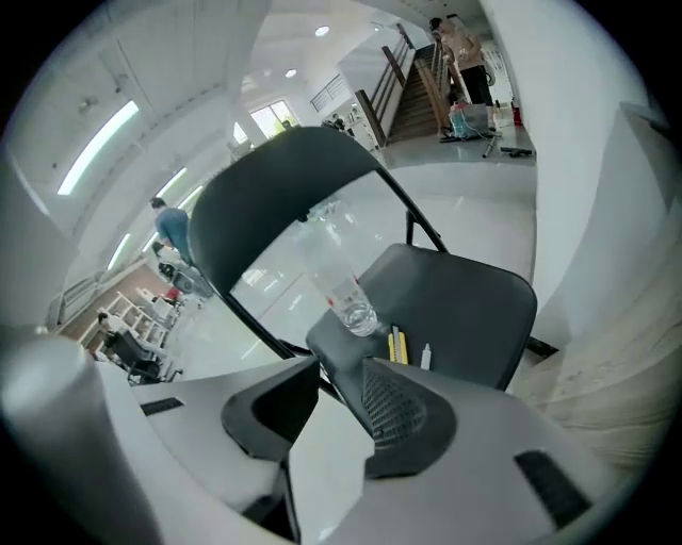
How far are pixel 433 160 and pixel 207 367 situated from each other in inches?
125.77

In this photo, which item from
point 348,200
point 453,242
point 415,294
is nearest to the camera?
point 415,294

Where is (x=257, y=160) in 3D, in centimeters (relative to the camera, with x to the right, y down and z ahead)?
(-16.7, -23.3, 25.9)

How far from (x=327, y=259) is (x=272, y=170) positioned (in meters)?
0.226

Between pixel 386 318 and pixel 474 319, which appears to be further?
pixel 386 318

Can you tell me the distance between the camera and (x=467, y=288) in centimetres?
26.9

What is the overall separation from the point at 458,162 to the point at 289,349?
5.305 feet

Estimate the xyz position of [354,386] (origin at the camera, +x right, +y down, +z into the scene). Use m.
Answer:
(0.025, 0.203, 0.259)

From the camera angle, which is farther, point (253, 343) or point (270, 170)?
point (253, 343)

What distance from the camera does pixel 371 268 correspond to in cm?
44.4

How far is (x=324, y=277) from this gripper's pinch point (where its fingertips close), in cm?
12.1

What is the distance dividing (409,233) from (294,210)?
308mm

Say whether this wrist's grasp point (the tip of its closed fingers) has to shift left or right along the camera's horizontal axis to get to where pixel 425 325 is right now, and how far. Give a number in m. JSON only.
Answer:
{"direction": "right", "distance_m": 0.165}

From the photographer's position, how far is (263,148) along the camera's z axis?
261mm

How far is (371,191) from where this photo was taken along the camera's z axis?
1940mm

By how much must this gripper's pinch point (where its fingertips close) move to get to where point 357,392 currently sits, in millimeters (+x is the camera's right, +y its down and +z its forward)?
(37, 155, 144)

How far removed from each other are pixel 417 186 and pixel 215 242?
1.746 meters

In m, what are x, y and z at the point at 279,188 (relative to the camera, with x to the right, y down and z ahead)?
(-0.117, -0.167, 0.273)

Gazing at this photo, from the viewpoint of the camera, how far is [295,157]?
277mm

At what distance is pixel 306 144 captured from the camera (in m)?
0.280

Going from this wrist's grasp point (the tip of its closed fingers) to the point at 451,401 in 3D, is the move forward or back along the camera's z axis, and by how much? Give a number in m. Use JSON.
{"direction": "back", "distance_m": 0.061}

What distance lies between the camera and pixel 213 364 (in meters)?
1.304

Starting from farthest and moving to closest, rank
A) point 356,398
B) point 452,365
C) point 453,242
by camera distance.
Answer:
point 453,242 > point 356,398 > point 452,365

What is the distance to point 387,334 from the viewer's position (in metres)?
0.297

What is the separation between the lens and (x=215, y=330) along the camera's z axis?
1.713 metres

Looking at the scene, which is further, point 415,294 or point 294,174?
point 415,294

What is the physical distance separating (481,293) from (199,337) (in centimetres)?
296.5
